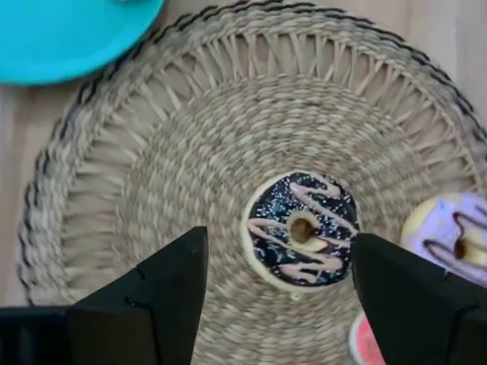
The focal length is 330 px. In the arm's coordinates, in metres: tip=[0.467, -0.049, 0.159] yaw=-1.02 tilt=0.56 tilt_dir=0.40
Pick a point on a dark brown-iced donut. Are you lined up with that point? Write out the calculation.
Dark brown-iced donut: at (301, 230)
Going straight down, the gripper lands at: (255, 248)
Gap right in the picture: about 0.032 m
Gap up in the picture: about 0.011 m
Picture right, in the arm's axes = (cos(yaw), sin(yaw)) = (cos(-1.02), sin(-1.02)) = (0.523, -0.852)
Picture up, in the arm's axes = (-sin(yaw), cos(yaw)) = (0.852, 0.523)
Move = gap right * picture right + gap up * picture up = 0.032 * (0.523, -0.852) + 0.011 * (0.852, 0.523) = (0.026, -0.022) m
New position = tip + move = (0.467, -0.049) + (0.026, -0.022) = (0.493, -0.071) m
Distance to move = sqrt(0.026^2 + (-0.022)^2) = 0.034 m
Lined up (within 0.02 m)? 0.034 >= 0.02, so no
